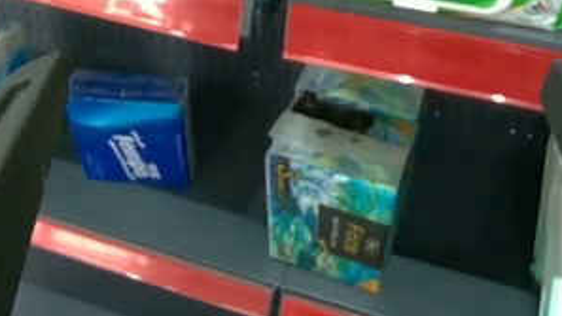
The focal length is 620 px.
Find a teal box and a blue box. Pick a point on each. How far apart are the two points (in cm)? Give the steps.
Teal box: at (335, 171), depth ~ 58.8 cm
Blue box: at (125, 108), depth ~ 73.1 cm
Gap across the image ~ 23.7 cm
Depth gap = 73.1 - 58.8 = 14.3 cm
Straight-line distance = sqrt(gap across the image**2 + depth gap**2) = sqrt(23.7**2 + 14.3**2) = 27.7 cm
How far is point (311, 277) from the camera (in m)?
0.714
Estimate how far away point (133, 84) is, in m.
0.747
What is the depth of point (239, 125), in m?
0.900
